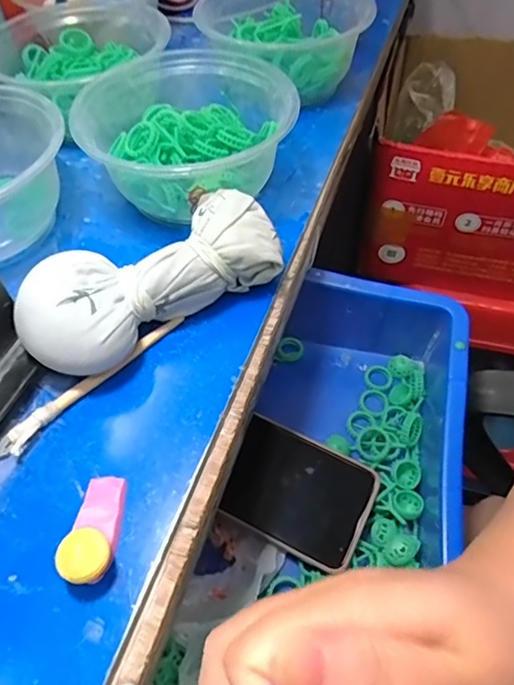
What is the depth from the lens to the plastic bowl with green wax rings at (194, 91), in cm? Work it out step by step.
Edge pixels: (69, 115), (298, 115)
Physical size across the view: about 15.1 cm
Size in pixels = 298 - 69 = 229 px
Focal length: about 530 px
Distance from the camera = focal length * physical size / size in pixels = 530 * 15.1 / 229 = 34.9 cm
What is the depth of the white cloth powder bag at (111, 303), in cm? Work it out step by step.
Edge pixels: (19, 341), (268, 217)
Physical size across the view: about 14.8 cm
Size in pixels = sqrt((268 - 19)^2 + (341 - 217)^2) = 278 px
Distance from the camera = focal length * physical size / size in pixels = 530 * 14.8 / 278 = 28.2 cm
